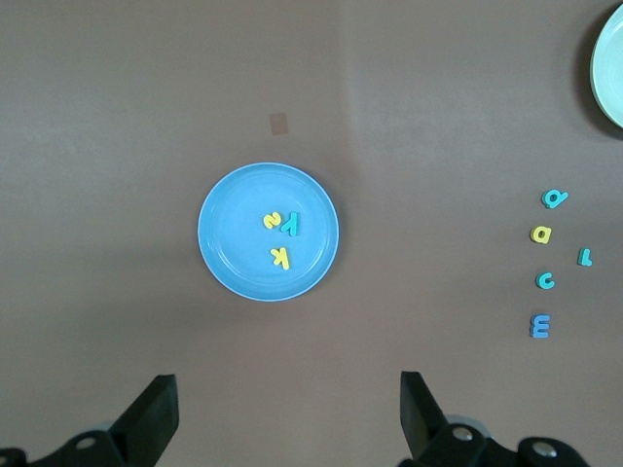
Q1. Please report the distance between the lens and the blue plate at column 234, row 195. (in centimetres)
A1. approximately 53.7 centimetres

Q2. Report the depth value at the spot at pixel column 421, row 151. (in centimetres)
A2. approximately 54.1 centimetres

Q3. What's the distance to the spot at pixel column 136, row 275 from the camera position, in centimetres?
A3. approximately 56.2 centimetres

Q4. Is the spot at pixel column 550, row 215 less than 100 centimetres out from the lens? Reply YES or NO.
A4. YES

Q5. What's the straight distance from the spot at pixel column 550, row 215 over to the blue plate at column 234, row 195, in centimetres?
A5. approximately 46.7 centimetres

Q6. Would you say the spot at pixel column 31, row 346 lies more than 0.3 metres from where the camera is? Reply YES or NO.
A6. YES

